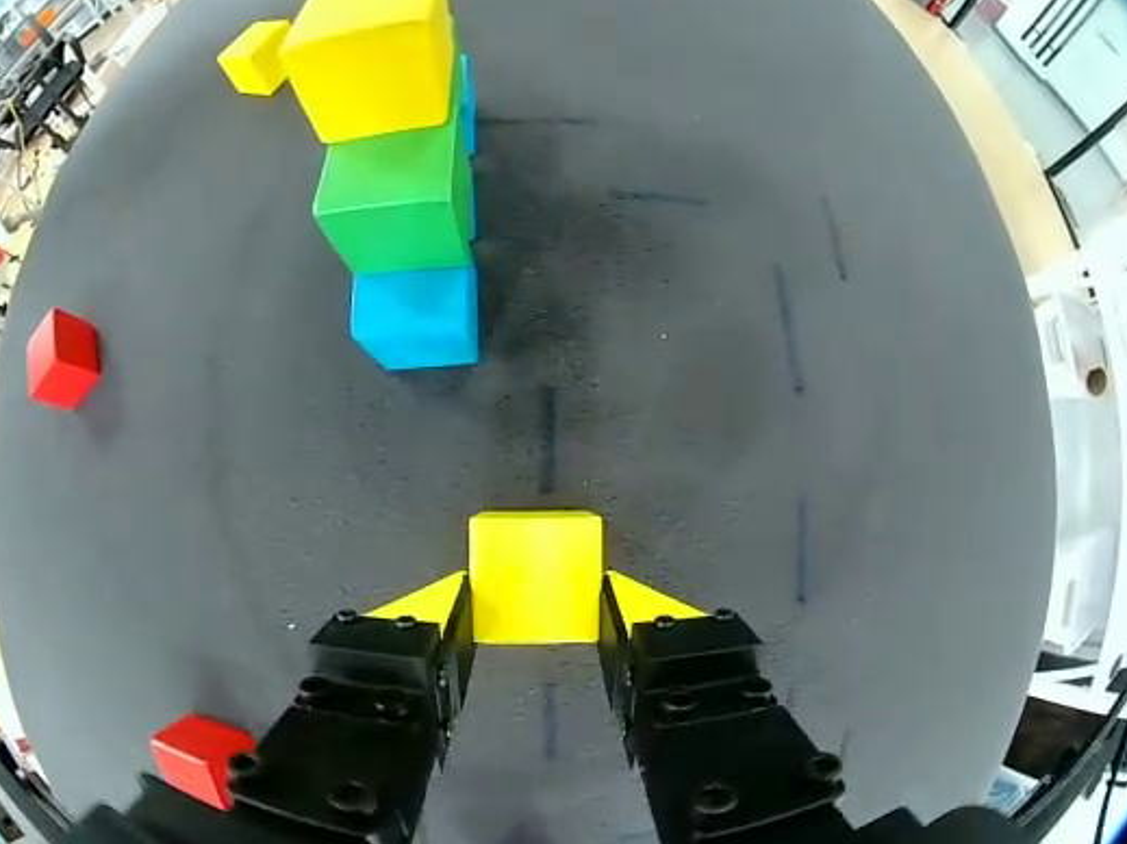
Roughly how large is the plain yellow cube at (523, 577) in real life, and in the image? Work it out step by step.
Real span ≈ 2.9 cm
Endpoints: (470, 577), (600, 577)
Apparent span = 600 - 470 = 130 px
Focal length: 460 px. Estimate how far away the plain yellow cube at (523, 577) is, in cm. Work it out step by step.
Depth = focal length · real span / apparent span = 460 · 2.9 / 130 = 10.3 cm
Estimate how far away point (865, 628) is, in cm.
12.4
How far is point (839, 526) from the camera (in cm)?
13.0
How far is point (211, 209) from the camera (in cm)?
14.4
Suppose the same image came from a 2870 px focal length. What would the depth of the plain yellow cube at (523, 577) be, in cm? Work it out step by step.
Depth = focal length · real span / apparent span = 2870 · 2.9 / 130 = 64.0 cm
